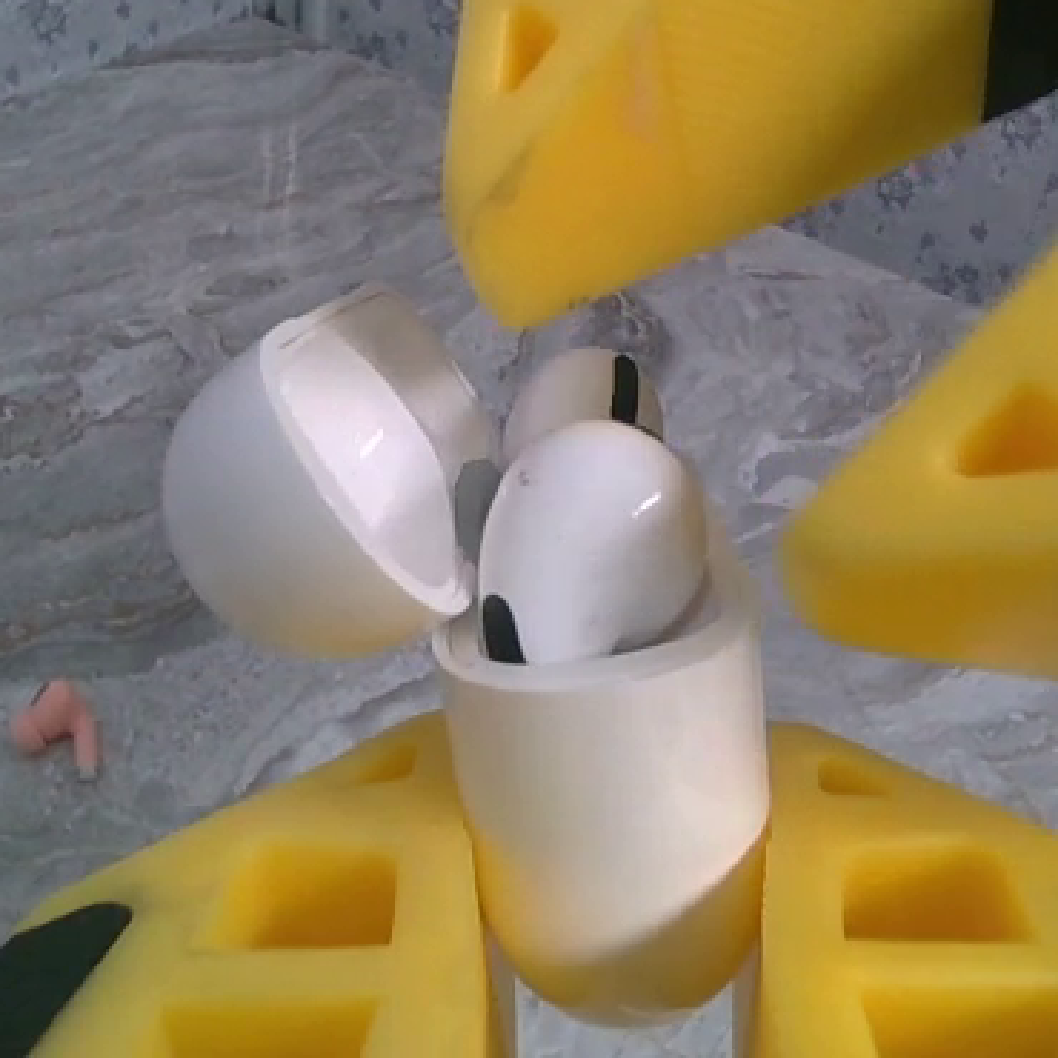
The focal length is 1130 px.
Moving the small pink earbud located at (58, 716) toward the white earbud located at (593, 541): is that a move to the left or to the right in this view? right
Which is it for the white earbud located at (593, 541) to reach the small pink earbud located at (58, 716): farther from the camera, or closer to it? farther
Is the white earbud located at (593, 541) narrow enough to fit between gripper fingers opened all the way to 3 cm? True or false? true
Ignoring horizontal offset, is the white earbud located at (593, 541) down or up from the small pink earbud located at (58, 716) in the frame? up
